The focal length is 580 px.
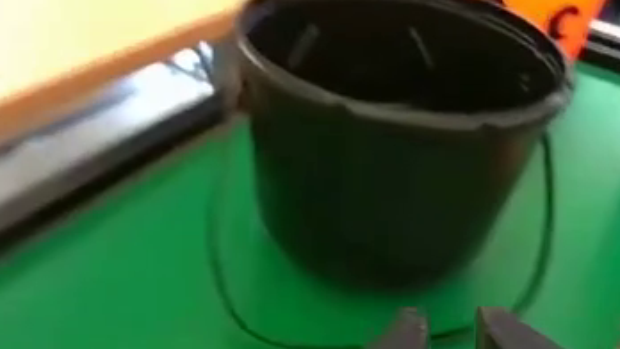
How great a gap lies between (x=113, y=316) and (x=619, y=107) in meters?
0.50

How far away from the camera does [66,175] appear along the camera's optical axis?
380mm

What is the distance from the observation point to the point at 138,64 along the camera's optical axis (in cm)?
50.8

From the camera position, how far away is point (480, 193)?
0.28 meters

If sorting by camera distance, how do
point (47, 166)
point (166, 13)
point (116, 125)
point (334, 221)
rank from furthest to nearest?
point (166, 13), point (116, 125), point (47, 166), point (334, 221)

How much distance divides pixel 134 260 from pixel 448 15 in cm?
24.6

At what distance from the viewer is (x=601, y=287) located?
0.35m

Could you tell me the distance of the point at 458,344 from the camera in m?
0.31

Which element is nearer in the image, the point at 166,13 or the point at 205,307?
the point at 205,307

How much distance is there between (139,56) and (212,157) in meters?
0.14

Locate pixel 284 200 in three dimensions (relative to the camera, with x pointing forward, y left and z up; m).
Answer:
(0.305, 0.013, -0.014)

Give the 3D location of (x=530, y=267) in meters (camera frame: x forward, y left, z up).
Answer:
(0.361, -0.144, -0.061)

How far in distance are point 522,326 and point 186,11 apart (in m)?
0.57

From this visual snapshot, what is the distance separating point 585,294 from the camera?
1.131 feet

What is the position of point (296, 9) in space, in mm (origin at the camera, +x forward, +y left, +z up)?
(352, 7, 95)

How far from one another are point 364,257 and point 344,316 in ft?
0.14

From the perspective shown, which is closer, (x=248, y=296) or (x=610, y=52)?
(x=248, y=296)

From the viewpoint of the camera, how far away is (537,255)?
14.63 inches

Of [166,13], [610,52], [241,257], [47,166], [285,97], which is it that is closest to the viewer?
[285,97]

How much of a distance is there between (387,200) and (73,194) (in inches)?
8.39

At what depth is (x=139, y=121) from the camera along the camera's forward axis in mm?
433

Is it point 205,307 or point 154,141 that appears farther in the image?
point 154,141

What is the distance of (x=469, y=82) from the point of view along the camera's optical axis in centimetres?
37.7
